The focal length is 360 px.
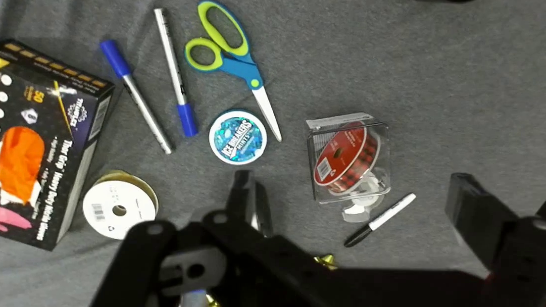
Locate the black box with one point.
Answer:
(54, 104)

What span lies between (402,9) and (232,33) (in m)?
0.22

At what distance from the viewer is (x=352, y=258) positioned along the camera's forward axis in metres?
0.62

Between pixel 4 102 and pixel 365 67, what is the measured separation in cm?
44.1

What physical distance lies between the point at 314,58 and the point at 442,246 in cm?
39.7

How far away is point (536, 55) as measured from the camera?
489 millimetres

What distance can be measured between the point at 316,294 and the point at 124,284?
0.149 feet

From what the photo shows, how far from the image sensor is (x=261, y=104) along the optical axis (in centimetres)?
49.2

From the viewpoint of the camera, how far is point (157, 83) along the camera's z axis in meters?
0.48

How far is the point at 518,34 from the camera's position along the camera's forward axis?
476 mm

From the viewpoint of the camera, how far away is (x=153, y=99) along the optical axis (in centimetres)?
48.9

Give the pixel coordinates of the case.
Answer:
(384, 164)

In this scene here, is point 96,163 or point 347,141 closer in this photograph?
point 347,141

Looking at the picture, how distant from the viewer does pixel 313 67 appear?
48.1 cm

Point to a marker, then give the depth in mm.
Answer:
[390, 212], 571 mm

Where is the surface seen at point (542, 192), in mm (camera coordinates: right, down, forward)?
(444, 64, 585)

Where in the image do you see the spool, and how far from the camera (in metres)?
[343,157], 0.448 metres

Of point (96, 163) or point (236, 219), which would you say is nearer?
point (236, 219)

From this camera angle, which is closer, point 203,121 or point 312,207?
point 203,121

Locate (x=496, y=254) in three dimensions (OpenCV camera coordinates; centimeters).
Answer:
(7.8, 3.5, 12.5)

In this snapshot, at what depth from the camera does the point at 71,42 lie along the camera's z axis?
0.46 m
